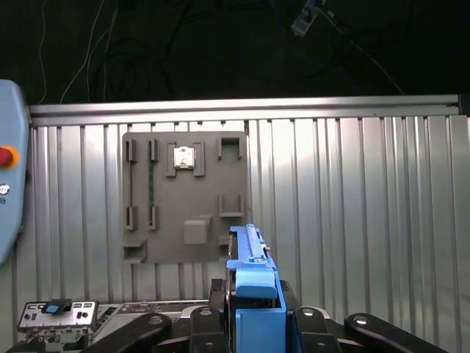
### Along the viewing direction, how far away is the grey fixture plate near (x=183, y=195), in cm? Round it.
48 cm

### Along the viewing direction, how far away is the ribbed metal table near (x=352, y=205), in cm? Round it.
51 cm

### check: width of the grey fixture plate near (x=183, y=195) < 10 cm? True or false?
false

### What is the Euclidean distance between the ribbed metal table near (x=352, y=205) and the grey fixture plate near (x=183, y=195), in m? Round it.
0.29 m

